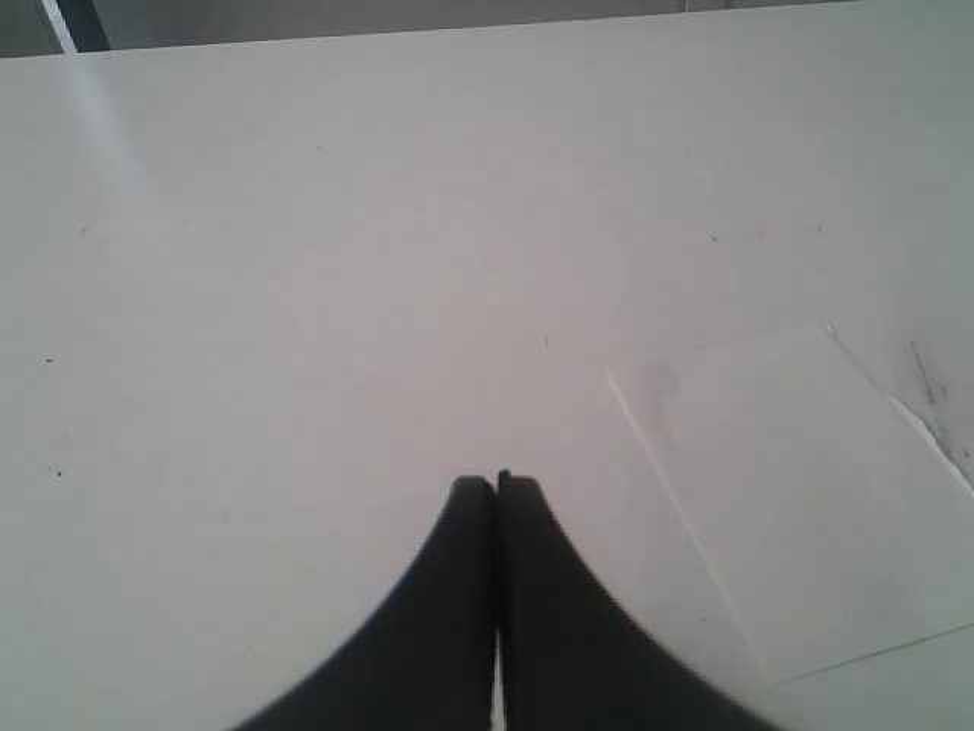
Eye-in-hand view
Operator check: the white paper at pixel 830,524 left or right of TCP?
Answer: right
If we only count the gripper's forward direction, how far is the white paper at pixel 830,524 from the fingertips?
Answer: 12.4 cm
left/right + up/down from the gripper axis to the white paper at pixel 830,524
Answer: right by 11.9 cm, down by 8.5 cm
